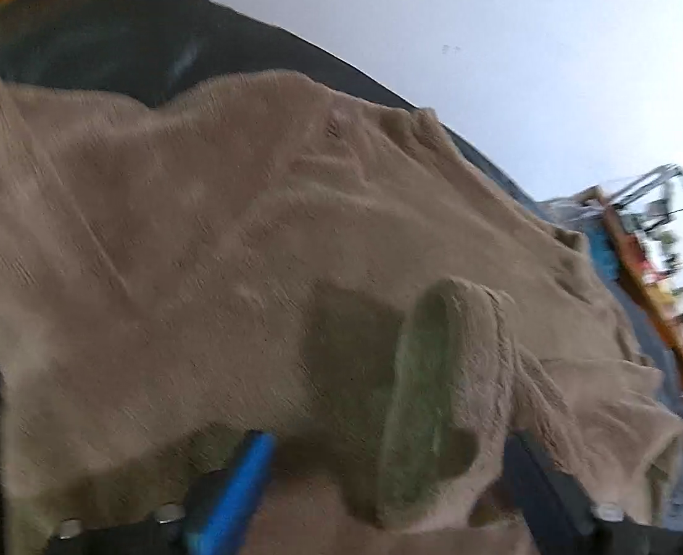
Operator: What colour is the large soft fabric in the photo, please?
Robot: The large soft fabric is brown.
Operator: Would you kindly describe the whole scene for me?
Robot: A large piece of plush fabric lies spread out over a dark surface, with one part folded up near the gripper. The gripper's fingers show along the bottom edge. Behind the fabric is a pale, plain area, and a jumble of blurry objects sits at the right.
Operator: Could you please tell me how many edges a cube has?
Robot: Twelve edges
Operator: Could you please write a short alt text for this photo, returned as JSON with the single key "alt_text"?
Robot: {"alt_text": "A soft fabric item spread over a dark surface, seen from a gripper's camera, with a cluttered area off to the right."}
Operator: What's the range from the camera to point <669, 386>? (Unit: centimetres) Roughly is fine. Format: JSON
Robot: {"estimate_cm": 45}
